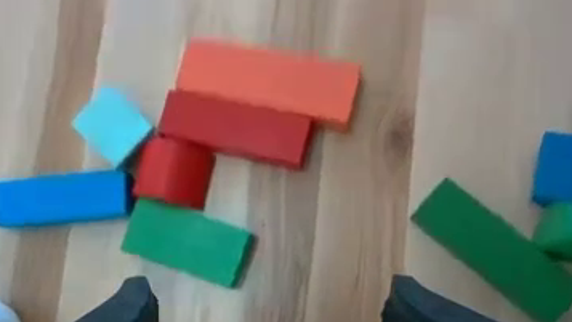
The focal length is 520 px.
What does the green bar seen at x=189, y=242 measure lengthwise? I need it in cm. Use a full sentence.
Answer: The actual length of the green bar seen at x=189, y=242 is close to 6.3 centimetres.
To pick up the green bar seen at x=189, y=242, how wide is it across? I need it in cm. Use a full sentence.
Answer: The real-world width of the green bar seen at x=189, y=242 is close to 3.0 centimetres.
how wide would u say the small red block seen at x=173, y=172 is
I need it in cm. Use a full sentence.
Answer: For the small red block seen at x=173, y=172, the width is 3.6 centimetres.
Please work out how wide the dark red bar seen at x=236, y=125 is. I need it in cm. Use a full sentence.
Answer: The estimated width of the dark red bar seen at x=236, y=125 is 2.6 centimetres.
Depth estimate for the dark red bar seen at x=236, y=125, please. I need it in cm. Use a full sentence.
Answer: The distance between the lens and the dark red bar seen at x=236, y=125 is 25.8 centimetres.
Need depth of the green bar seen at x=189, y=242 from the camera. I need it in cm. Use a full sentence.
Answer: The camera's distance to the green bar seen at x=189, y=242 comes out to 25.4 centimetres.
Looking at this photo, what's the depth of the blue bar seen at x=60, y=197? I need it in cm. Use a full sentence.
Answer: Along the camera's viewing axis, the blue bar seen at x=60, y=197 is 27.1 centimetres out.
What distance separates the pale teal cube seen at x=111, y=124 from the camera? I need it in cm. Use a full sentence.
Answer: Along the camera's viewing axis, the pale teal cube seen at x=111, y=124 is 26.7 centimetres out.
